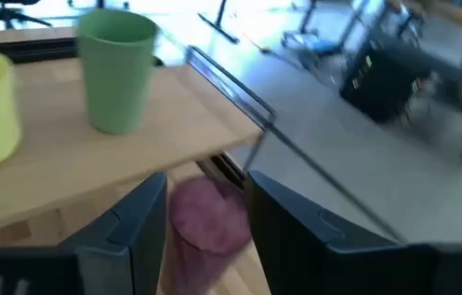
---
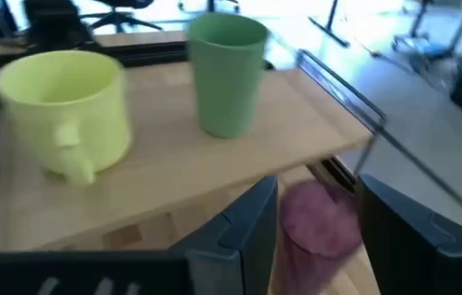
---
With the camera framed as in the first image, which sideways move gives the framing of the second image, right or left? left
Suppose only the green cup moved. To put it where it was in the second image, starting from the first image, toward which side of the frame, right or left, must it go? right
